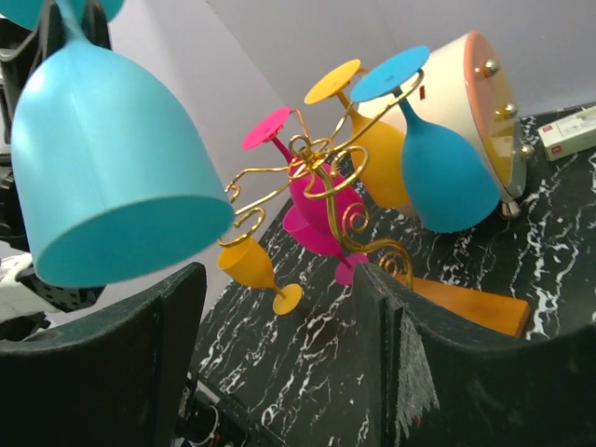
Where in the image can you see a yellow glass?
(382, 168)

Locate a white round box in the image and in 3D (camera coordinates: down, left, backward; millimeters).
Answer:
(466, 102), at (-150, -203, -440)

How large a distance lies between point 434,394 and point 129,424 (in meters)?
0.063

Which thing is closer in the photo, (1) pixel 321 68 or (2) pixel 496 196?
(2) pixel 496 196

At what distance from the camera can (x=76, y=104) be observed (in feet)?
0.415

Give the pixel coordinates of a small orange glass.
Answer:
(247, 264)

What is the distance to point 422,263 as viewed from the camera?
24.00 inches

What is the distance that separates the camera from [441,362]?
0.212 ft

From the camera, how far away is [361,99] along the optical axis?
1.034ft

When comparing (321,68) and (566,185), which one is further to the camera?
(321,68)

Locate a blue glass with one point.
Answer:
(447, 177)

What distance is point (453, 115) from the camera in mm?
450

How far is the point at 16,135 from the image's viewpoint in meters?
0.130

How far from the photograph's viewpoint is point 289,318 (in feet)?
2.359

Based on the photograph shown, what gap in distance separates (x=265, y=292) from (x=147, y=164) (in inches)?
28.54

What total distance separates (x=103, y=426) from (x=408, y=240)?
2.101ft

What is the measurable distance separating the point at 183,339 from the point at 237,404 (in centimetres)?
60.6

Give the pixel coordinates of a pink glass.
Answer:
(321, 204)

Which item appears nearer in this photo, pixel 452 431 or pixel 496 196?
pixel 452 431

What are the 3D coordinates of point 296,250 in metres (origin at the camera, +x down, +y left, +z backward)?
(0.056, 0.005, -0.862)

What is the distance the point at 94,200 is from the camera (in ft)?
0.371

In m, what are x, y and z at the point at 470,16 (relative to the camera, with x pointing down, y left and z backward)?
(-0.373, -0.305, -0.642)
